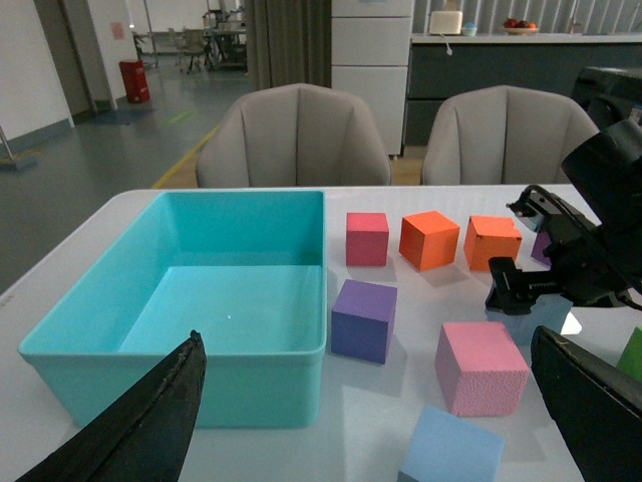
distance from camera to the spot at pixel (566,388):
9 centimeters
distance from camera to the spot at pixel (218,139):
96 centimeters
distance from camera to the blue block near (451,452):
27 centimeters
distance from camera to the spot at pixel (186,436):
9 centimeters
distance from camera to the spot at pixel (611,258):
32 centimeters
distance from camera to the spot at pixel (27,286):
55 centimeters
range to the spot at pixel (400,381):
40 centimeters
